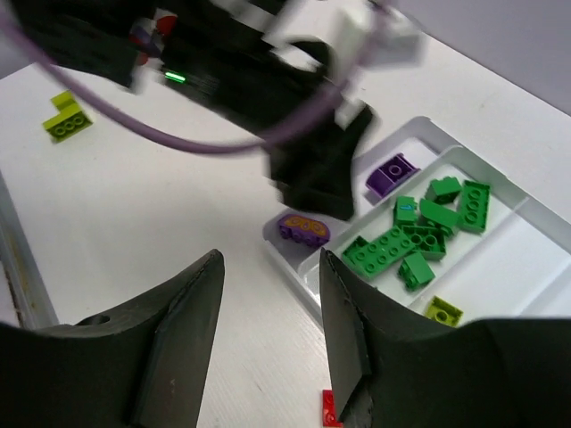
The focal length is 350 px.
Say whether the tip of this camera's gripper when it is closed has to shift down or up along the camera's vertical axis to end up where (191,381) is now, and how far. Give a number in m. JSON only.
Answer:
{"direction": "down", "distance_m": 0.030}

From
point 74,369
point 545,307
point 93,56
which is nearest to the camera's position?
point 74,369

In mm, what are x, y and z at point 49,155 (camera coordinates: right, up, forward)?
(-382, 103, 559)

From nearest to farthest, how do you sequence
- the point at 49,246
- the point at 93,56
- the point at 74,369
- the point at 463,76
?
the point at 74,369 < the point at 93,56 < the point at 49,246 < the point at 463,76

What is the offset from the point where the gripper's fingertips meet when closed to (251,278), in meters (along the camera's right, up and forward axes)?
(-0.035, -0.055, 0.272)

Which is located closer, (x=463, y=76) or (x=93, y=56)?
(x=93, y=56)

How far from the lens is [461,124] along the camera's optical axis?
1.617 feet

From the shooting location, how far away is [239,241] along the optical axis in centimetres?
44.6

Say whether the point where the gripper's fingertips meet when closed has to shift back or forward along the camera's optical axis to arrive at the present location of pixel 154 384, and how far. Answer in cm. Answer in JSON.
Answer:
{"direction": "back", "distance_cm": 7.8}

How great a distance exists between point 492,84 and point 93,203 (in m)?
0.62

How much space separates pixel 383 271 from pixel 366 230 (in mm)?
54

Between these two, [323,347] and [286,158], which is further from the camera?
[323,347]

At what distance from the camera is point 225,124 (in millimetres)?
543

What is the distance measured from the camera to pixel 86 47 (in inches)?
8.26

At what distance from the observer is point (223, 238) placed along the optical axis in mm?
451

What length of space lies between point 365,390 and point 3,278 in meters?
0.55

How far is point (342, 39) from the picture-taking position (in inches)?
9.21

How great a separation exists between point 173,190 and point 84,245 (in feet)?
0.46

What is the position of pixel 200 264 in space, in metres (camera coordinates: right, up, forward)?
(-0.031, -0.016, 0.126)

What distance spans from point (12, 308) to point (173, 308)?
47.6 centimetres

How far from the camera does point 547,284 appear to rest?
1.232 feet

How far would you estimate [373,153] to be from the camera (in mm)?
459

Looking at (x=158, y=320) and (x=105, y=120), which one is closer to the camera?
(x=158, y=320)

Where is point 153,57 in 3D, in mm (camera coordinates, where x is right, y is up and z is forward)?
(-83, 102, 218)

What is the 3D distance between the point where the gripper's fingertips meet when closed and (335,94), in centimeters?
14.0

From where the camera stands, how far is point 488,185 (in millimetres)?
421

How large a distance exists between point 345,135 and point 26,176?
1.753 feet
